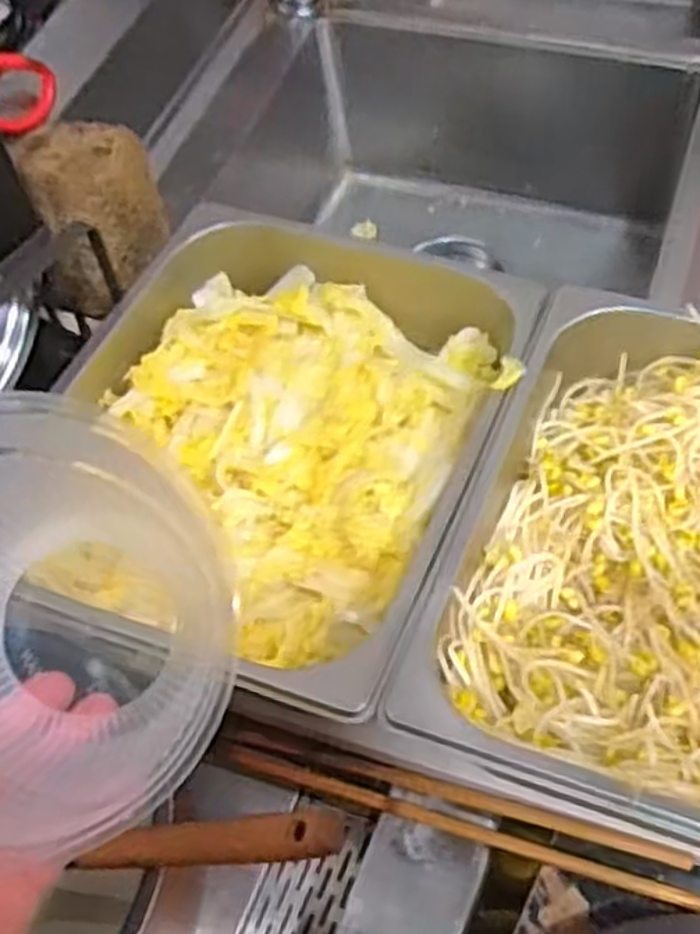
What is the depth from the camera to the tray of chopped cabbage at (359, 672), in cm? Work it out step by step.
Edges: (428, 256), (247, 690)
Real size across the view ≈ 28.5 cm
Apparent size = √((428 − 247)² + (690 − 256)²) = 470 px
Focal length ≈ 930 px
Distance from the camera = focal length × real size ÷ apparent size = 930 × 28.5 ÷ 470 = 56.4 cm
